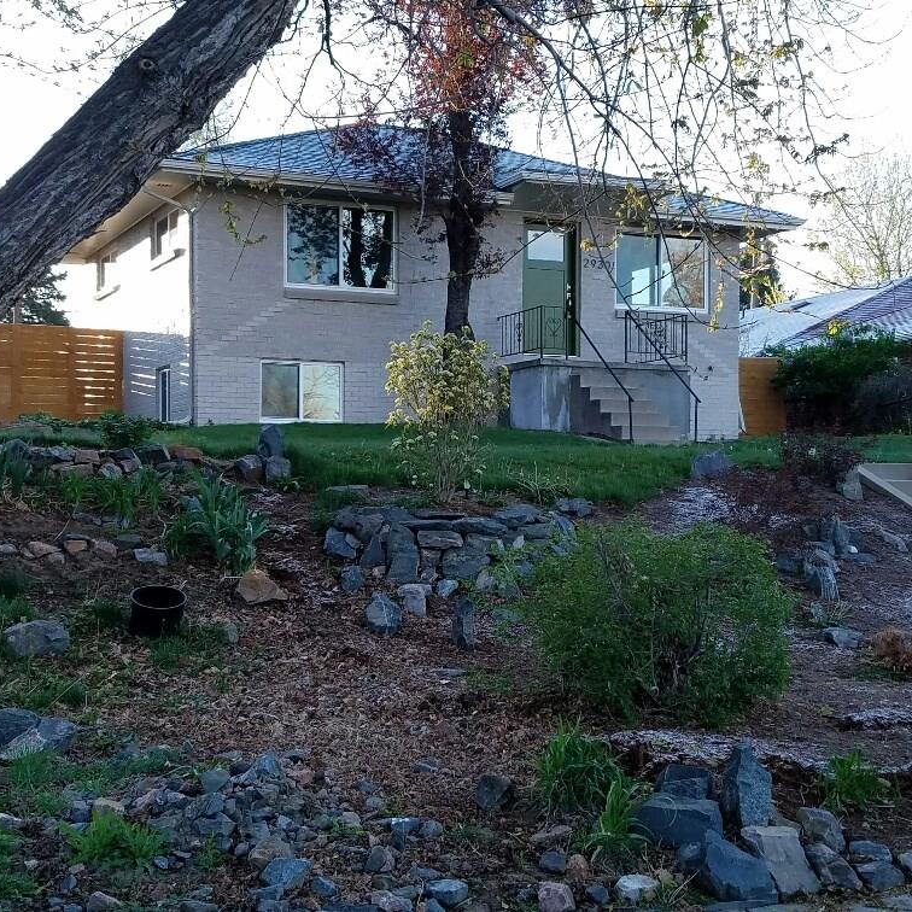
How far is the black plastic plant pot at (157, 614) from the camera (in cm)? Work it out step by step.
Edges: (129, 611), (184, 611)
Actual size ≈ 33.0 cm
Size in pixels = 184 - 129 = 55 px
Focal length ≈ 1190 px
Distance from the camera = focal length × actual size / size in pixels = 1190 × 33.0 / 55 = 714.0 cm
